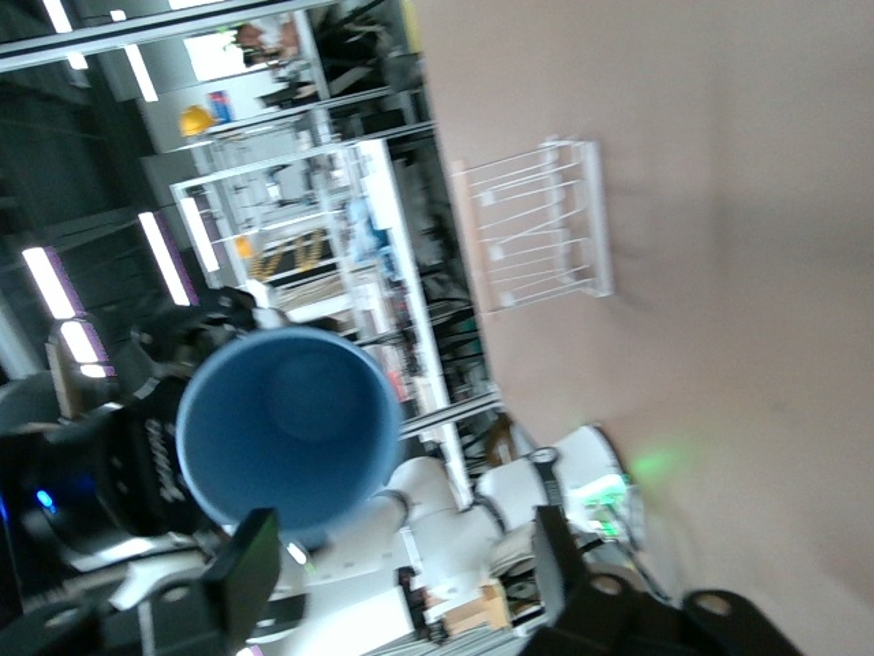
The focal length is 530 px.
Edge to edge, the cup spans 7.8 centimeters.
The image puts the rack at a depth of 98.7 centimeters.
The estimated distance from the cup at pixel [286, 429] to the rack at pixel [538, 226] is 84.2 centimeters.
